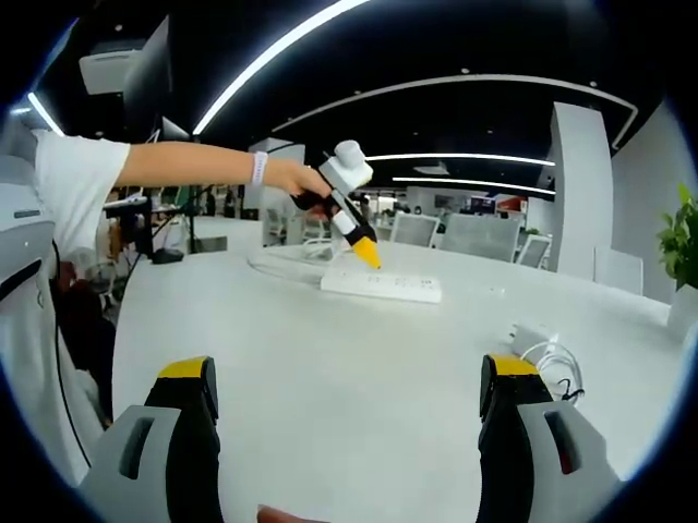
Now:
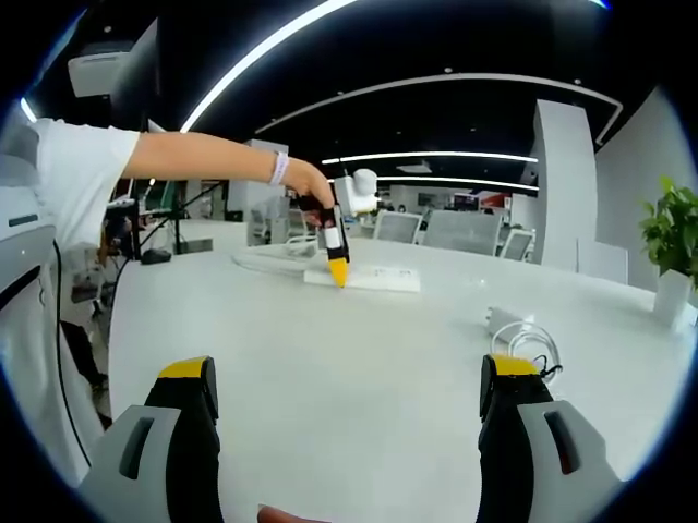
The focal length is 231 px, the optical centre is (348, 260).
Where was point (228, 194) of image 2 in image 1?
[244, 192]
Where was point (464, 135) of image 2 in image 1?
[480, 137]
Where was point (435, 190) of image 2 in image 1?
[452, 192]
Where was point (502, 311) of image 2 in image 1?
[526, 328]
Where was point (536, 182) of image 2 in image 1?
[552, 186]
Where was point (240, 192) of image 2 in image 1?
[256, 190]
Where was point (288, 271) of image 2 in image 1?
[304, 276]
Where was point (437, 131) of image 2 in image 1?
[454, 132]
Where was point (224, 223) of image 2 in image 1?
[239, 221]
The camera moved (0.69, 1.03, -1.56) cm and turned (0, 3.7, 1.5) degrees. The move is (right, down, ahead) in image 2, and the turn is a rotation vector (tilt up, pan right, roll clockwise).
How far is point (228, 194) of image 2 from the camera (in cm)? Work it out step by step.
Match in image 1: (244, 192)
Lens distortion: too large to triangulate
Estimated depth ≈ 488.7 cm
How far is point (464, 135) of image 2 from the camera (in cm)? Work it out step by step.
Match in image 1: (480, 137)
Lens distortion: too large to triangulate
Estimated depth ≈ 345.4 cm
